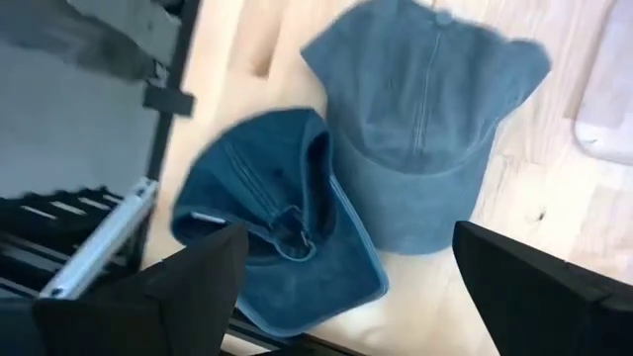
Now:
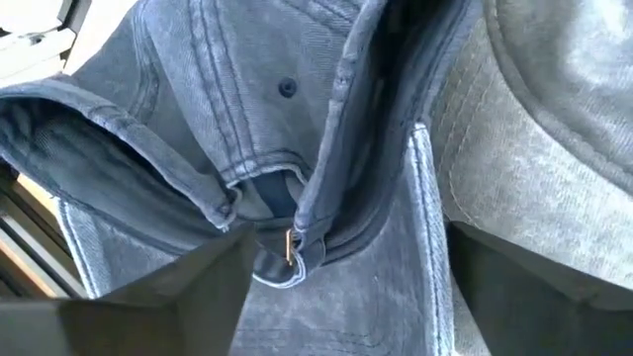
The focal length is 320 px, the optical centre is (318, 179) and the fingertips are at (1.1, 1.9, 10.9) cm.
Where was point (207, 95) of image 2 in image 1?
[248, 189]
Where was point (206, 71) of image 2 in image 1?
[244, 179]
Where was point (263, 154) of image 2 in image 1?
[280, 205]
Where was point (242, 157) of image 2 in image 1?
[272, 209]
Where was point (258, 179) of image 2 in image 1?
[281, 216]
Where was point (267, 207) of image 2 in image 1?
[288, 230]
